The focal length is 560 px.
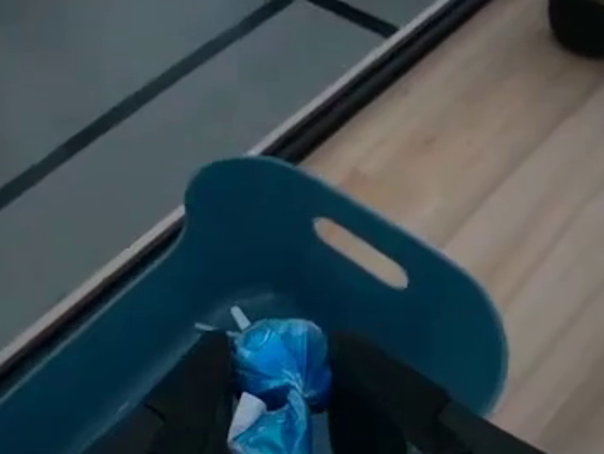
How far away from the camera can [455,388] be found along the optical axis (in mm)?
272

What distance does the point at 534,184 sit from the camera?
45.3cm

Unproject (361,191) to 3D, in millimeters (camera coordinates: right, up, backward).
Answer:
(45, 28, -448)

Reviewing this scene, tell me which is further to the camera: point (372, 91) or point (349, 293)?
point (372, 91)

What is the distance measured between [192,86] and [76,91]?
39.8 cm

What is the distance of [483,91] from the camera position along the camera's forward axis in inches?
20.23

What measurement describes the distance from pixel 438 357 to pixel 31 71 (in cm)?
197.2

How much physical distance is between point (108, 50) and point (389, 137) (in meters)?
1.715

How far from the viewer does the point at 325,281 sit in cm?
34.3

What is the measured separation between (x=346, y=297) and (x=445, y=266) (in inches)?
3.27

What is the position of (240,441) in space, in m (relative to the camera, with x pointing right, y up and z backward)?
(-0.010, -0.035, -0.087)

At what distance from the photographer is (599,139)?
1.577 feet

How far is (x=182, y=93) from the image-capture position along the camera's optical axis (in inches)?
70.17

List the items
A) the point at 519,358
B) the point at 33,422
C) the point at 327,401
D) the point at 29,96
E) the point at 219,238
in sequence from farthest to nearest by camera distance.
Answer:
the point at 29,96 > the point at 519,358 > the point at 219,238 > the point at 33,422 > the point at 327,401

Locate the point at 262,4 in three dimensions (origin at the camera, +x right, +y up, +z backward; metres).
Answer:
(-0.150, 0.804, -2.051)

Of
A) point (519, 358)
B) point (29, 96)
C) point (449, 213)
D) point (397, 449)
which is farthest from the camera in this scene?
point (29, 96)

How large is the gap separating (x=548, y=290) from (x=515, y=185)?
9.1 cm

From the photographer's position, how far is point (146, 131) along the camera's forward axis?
168.5 centimetres

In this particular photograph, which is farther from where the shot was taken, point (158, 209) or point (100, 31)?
point (100, 31)

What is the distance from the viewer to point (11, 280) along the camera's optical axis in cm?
136.8

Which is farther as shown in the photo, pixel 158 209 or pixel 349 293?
pixel 158 209

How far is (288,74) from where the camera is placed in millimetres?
1828
